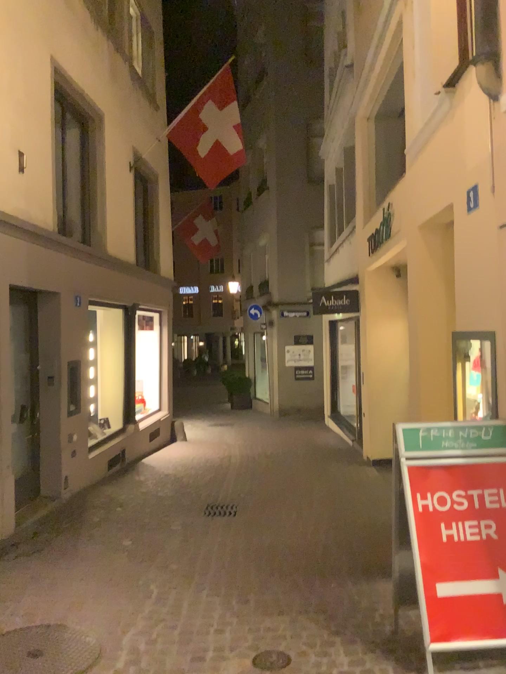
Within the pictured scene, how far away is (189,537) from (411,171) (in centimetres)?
373

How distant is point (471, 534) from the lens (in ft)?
9.43

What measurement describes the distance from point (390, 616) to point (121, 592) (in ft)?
5.72

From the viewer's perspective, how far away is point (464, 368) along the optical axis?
13.1ft

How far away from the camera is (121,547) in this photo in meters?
4.69

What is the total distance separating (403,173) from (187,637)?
13.0ft

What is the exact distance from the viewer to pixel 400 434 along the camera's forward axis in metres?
3.03

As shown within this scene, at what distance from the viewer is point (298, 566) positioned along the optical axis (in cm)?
419

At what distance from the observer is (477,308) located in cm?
377

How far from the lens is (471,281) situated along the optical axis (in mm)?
3746

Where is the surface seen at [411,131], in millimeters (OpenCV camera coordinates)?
(1295, -1612, 4566)

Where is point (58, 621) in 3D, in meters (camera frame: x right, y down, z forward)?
(-1.14, 1.71, 3.29)

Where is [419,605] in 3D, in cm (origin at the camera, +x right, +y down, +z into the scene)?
(82, 135, 274)

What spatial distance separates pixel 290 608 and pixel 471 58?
3.41 m

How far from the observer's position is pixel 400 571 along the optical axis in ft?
11.4

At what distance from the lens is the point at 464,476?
9.66 feet
